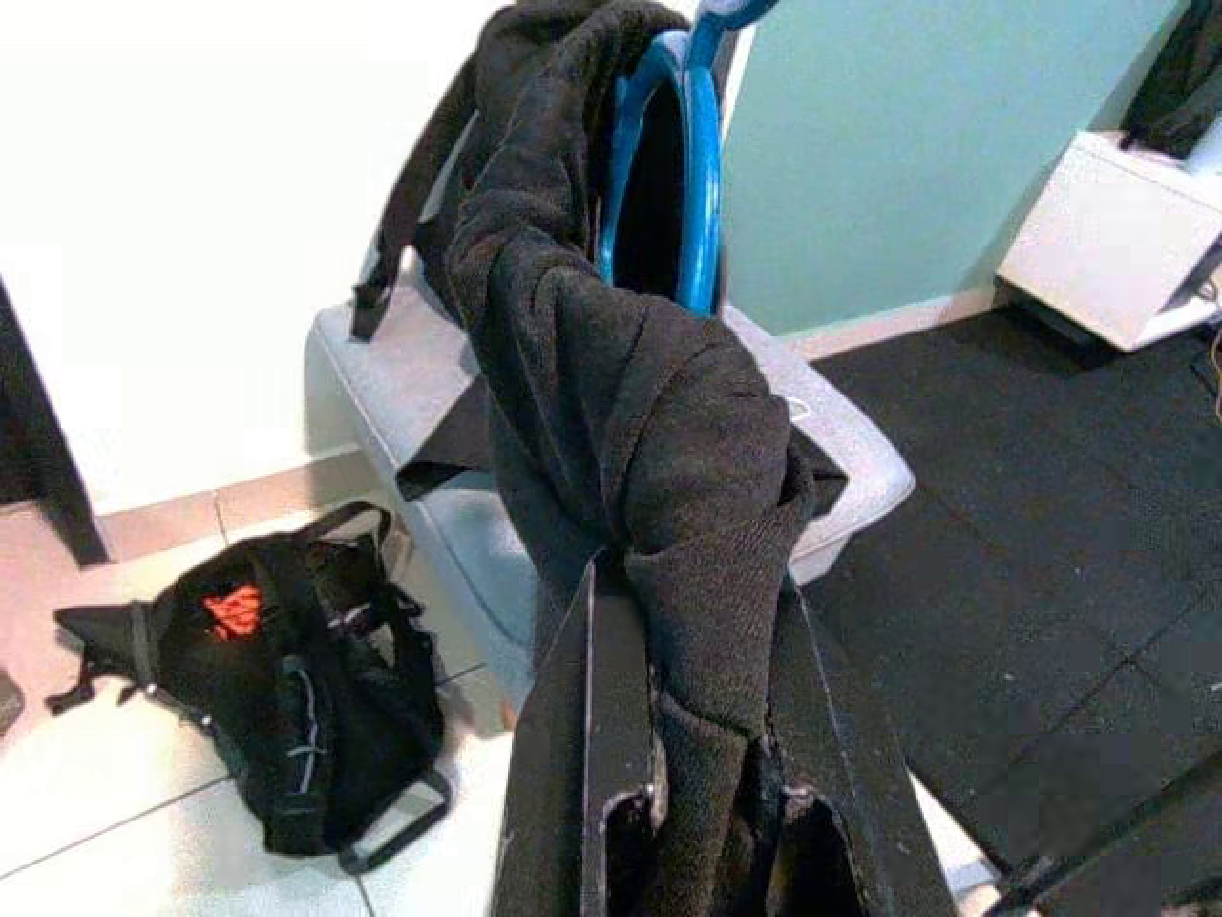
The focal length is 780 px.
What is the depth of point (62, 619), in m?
0.84
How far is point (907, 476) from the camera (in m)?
0.91
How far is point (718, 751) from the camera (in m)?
0.07
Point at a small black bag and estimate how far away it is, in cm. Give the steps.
Pixel: (256, 644)
Endpoints: (202, 563), (303, 854)
Size in pixels = √((303 - 202)² + (854 - 563)²) = 308 px
Real size ≈ 34.7 cm
Distance = focal length · real size / size in pixels = 780 · 34.7 / 308 = 87.9 cm
